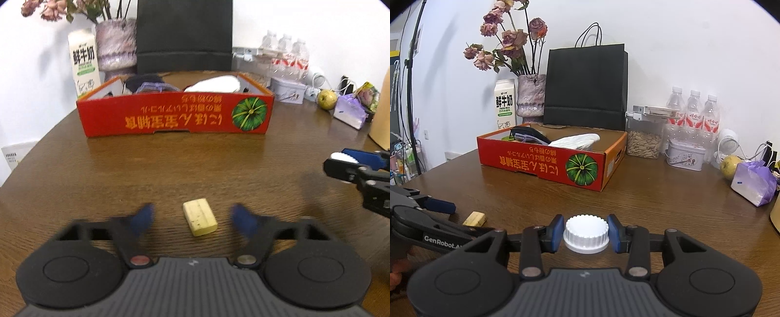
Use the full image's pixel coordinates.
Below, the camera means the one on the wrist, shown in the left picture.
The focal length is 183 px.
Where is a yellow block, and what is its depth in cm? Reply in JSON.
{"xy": [200, 216], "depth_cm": 14.8}
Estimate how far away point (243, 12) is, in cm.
42.5
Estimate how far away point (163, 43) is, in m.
0.40
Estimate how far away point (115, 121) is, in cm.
27.2
